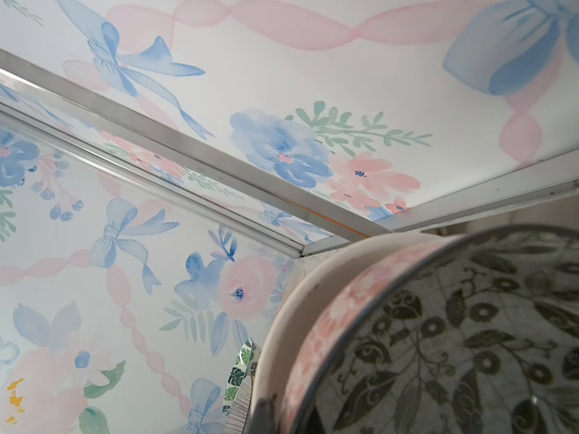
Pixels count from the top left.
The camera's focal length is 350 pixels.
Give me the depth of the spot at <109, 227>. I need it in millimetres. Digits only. 747
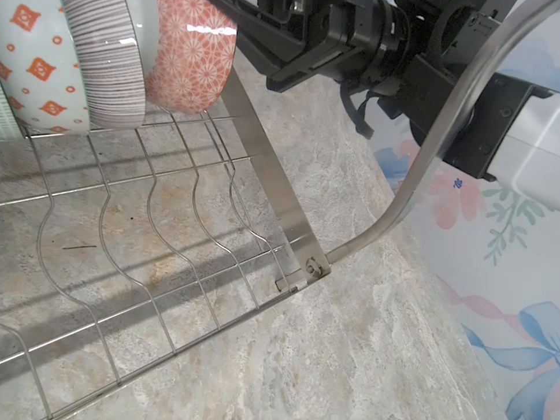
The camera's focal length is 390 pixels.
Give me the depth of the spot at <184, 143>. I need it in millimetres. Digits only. 370
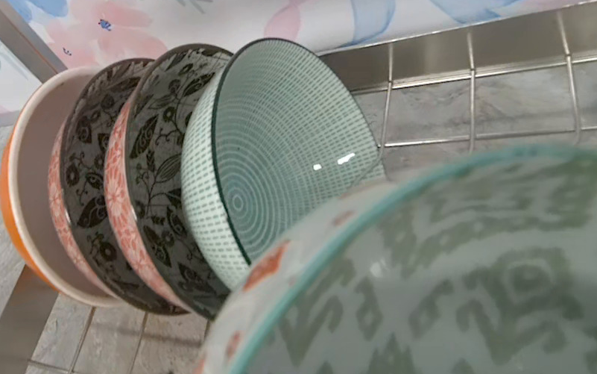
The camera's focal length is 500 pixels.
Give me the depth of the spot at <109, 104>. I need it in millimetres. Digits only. 214
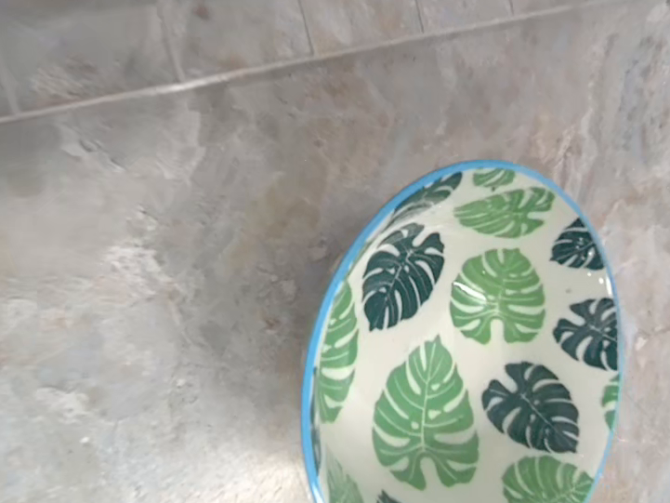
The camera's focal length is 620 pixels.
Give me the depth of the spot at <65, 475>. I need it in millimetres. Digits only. 188
